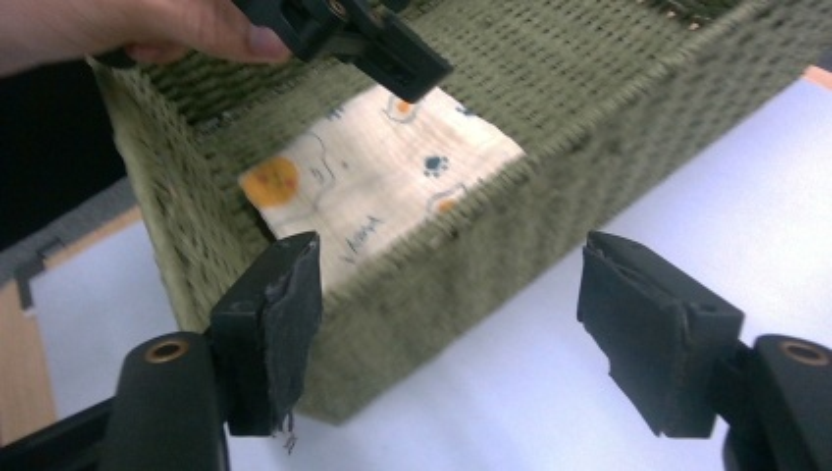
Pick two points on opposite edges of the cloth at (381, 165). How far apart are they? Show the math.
Physical size ~ 14.1 cm
Edge pixels: (282, 236), (464, 106)
Size in the image = sqrt((464 - 282)**2 + (236 - 106)**2) = 224 px
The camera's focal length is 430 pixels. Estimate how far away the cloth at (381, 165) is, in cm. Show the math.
Distance from the camera = focal length * physical size / size in the image = 430 * 14.1 / 224 = 27.1 cm
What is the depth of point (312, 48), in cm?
15.5
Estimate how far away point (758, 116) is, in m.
0.275
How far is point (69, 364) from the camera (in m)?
0.260
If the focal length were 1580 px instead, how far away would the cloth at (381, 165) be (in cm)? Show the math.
Distance from the camera = focal length * physical size / size in the image = 1580 * 14.1 / 224 = 99.5 cm
